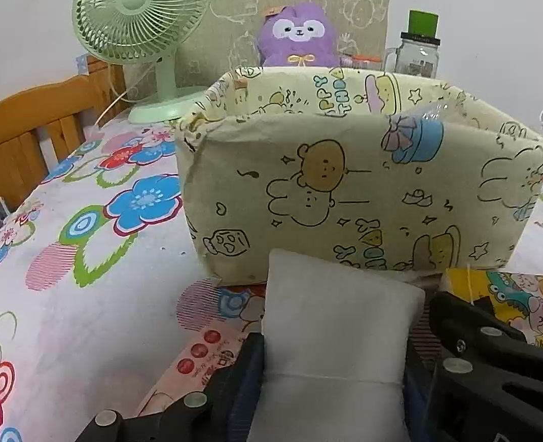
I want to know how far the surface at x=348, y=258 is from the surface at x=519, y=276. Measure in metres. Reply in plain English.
From the surface at x=348, y=258 to the surface at x=519, y=276 it is 0.089 metres.

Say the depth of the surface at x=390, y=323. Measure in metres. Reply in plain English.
The depth of the surface at x=390, y=323 is 0.100 metres.

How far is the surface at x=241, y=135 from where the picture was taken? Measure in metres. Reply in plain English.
The camera is separated from the surface at x=241, y=135 by 0.117 metres.

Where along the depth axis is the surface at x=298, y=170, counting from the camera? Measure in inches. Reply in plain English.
Relative to the camera, the surface at x=298, y=170 sits at a depth of 5.0 inches.

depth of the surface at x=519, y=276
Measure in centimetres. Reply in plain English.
Measured from the camera, the surface at x=519, y=276 is 10.9 centimetres away.

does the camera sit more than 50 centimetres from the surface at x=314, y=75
No.

